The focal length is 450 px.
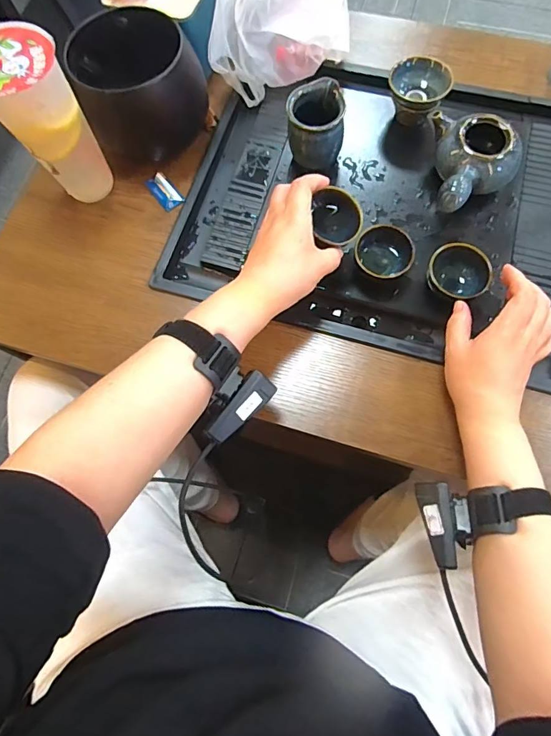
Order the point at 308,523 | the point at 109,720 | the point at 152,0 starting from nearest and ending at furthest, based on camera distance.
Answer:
the point at 109,720, the point at 152,0, the point at 308,523

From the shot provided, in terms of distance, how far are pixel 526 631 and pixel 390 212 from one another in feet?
1.39

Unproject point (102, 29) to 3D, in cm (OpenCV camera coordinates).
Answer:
(-19.8, -38.8, 48.1)

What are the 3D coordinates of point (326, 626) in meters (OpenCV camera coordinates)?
(0.060, 0.295, 0.551)

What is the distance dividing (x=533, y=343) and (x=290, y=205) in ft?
0.85

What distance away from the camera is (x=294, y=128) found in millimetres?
487

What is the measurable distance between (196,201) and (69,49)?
0.20 meters

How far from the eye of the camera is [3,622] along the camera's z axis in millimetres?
246

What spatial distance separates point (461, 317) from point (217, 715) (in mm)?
363

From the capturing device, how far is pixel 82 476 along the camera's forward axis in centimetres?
30.3

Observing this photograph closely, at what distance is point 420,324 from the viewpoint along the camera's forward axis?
0.50 metres

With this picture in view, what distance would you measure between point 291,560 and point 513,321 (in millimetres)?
731

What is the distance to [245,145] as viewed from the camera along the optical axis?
0.56 metres

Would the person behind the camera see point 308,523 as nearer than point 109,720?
No

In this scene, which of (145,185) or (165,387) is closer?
(165,387)

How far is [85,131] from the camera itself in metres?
0.48

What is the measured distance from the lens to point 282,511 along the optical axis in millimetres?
947

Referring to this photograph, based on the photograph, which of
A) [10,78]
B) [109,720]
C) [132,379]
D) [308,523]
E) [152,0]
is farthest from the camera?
[308,523]

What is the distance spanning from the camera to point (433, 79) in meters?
0.51

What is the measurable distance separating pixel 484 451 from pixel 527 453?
1.49 inches

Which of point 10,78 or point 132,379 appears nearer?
point 132,379

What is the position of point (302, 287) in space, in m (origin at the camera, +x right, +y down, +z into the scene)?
(0.025, -0.075, 0.405)

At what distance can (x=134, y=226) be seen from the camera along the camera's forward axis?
1.727ft
